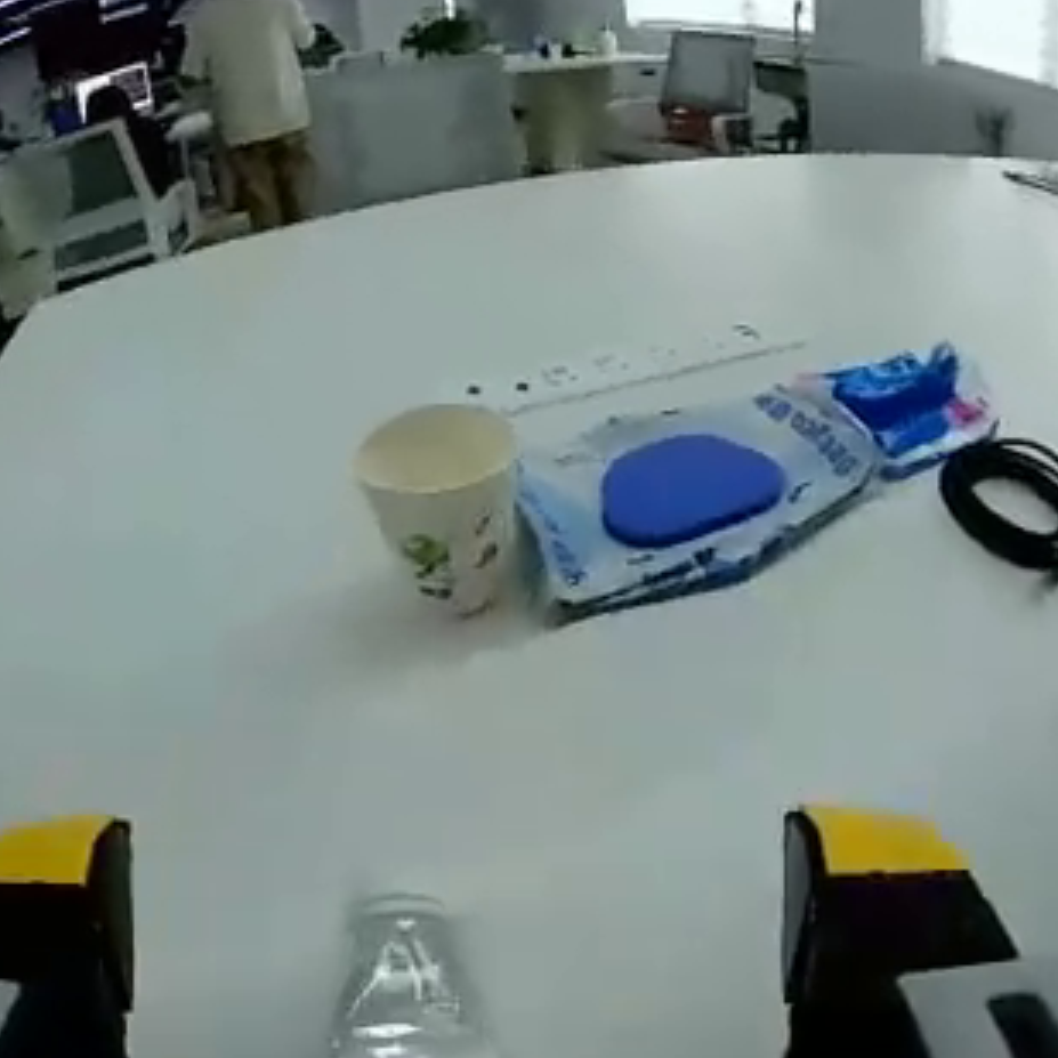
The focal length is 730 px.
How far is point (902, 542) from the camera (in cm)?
33.8
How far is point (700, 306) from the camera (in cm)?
57.7
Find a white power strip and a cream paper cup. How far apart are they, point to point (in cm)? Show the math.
White power strip: pixel (566, 378), depth ~ 50.2 cm
Cream paper cup: pixel (439, 463), depth ~ 33.0 cm
Gap in the image plane ~ 11.0 cm
Depth gap = 50.2 - 33.0 = 17.2 cm
Distance = sqrt(gap in the image plane**2 + depth gap**2) = sqrt(11.0**2 + 17.2**2) = 20.4 cm
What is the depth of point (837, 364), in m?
0.48
